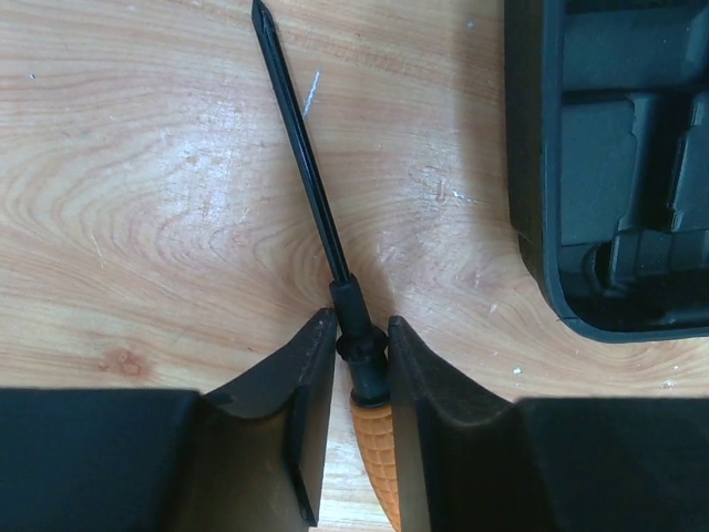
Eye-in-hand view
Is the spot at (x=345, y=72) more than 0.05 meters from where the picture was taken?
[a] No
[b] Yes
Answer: b
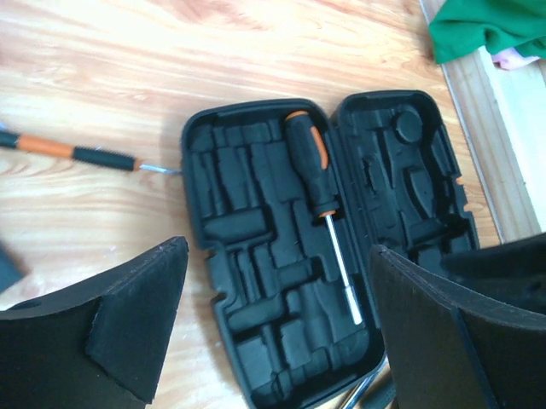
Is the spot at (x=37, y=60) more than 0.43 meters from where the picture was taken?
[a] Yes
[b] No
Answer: b
